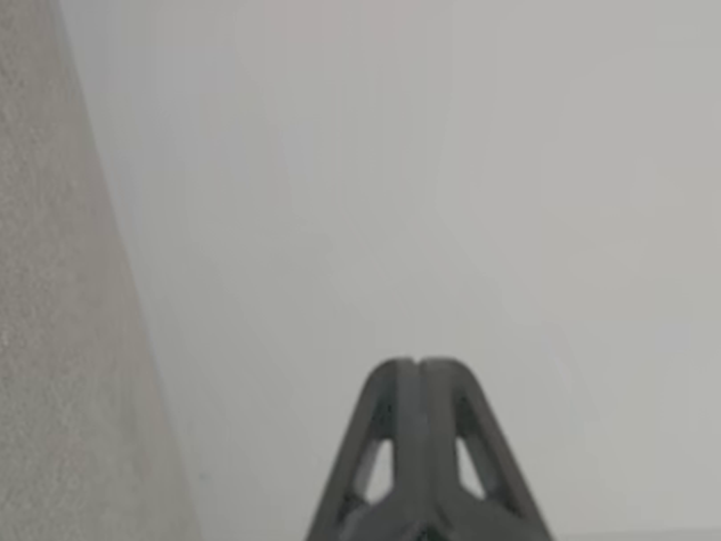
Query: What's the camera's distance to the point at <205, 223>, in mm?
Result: 686
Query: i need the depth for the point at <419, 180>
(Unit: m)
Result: 0.647
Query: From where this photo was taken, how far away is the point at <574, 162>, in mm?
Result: 625
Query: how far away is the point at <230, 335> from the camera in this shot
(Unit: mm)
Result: 751
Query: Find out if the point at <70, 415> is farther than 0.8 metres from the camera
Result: No
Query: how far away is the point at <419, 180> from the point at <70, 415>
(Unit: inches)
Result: 13.3
